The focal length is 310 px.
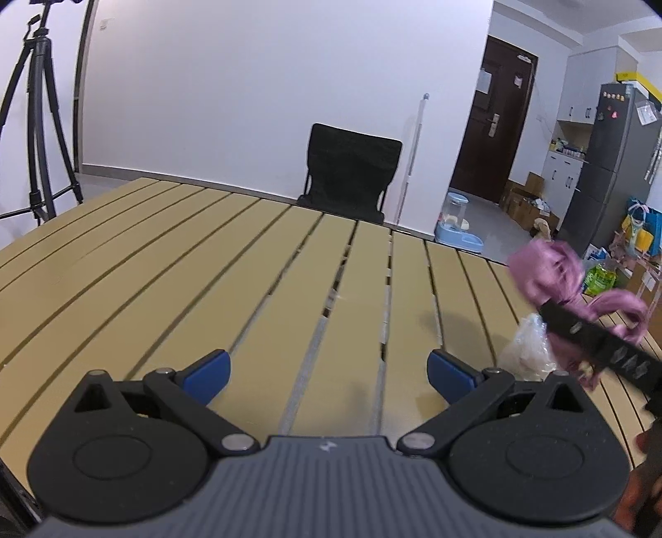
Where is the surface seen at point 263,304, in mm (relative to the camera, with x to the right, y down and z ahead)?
(-64, 27, 289)

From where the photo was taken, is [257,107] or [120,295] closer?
[120,295]

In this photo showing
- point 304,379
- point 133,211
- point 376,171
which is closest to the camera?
point 304,379

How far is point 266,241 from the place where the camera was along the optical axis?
15.79 inches

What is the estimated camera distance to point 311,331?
0.269 metres

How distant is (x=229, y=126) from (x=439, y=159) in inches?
47.45

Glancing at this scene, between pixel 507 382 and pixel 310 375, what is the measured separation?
16.6 cm

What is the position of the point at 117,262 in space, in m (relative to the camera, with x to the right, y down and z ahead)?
(-0.244, -0.016, 0.294)

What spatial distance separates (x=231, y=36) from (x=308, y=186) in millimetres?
1134

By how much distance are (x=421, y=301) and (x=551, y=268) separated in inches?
7.07

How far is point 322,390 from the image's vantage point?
0.217 m

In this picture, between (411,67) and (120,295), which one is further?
(411,67)

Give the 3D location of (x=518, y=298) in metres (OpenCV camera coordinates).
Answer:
(0.280, 0.032, 0.399)

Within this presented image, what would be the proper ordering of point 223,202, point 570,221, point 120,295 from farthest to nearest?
point 570,221 → point 223,202 → point 120,295

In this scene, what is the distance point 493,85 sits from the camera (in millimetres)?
2868

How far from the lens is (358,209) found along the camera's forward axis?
1205mm

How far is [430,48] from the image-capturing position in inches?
47.16

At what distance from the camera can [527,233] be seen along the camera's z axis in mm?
2764

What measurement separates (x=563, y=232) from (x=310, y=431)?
10.219 feet

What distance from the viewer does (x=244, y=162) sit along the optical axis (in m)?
1.698

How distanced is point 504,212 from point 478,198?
15.45 inches

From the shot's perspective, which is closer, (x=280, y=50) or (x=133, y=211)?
(x=133, y=211)

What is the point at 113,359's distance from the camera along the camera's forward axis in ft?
0.625
